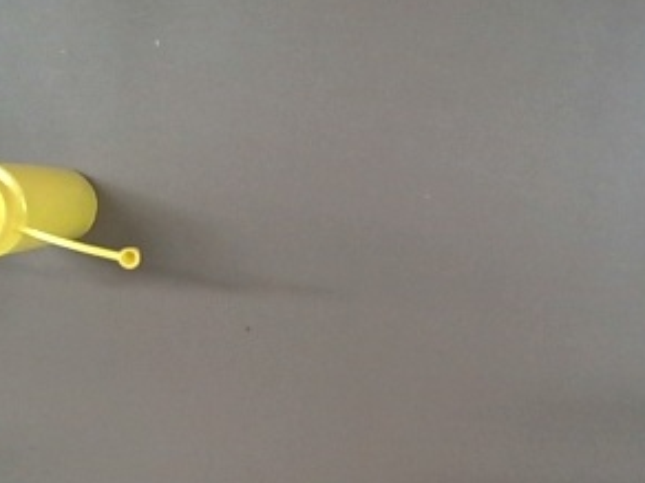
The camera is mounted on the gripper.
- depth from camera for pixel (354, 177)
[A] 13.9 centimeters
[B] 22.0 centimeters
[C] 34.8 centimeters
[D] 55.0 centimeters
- D
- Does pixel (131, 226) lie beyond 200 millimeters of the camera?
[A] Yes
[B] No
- A
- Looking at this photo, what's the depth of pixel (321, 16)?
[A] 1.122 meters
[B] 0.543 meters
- B
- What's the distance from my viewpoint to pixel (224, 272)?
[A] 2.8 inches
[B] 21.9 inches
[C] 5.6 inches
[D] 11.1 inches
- B
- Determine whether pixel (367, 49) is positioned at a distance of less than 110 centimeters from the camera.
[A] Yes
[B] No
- A
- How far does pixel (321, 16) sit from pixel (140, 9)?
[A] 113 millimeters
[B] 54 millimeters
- A
